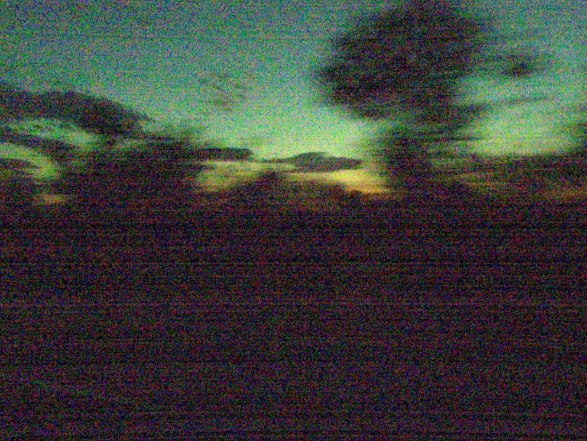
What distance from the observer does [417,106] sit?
18.4 metres

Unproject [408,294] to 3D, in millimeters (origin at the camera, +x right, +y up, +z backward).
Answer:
(2595, -1604, -12925)

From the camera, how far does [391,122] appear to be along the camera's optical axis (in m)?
18.6

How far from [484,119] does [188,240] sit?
12.0 m

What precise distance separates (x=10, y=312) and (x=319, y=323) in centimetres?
660

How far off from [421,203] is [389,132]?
2473mm

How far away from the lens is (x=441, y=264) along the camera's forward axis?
53.4 feet

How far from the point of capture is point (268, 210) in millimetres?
20264

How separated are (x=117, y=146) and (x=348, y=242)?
443 inches

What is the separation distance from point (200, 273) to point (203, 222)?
636cm

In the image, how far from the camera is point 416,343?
27.3ft

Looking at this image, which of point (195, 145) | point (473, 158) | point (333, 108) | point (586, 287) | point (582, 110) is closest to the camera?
point (586, 287)

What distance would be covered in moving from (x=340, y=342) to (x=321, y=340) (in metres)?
0.28

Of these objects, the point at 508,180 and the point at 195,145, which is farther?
the point at 195,145

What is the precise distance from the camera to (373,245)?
17881 millimetres

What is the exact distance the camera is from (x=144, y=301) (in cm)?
1396

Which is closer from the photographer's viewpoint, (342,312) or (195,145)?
(342,312)

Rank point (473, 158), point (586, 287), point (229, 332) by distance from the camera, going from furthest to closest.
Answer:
point (473, 158) > point (586, 287) > point (229, 332)

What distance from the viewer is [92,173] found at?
24.9m

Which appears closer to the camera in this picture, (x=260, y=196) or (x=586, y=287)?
(x=586, y=287)

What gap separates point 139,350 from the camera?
790cm

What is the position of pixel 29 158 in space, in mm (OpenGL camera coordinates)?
(-14253, 3201, -32186)

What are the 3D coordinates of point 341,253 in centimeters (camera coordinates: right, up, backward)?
(155, -103, -1863)
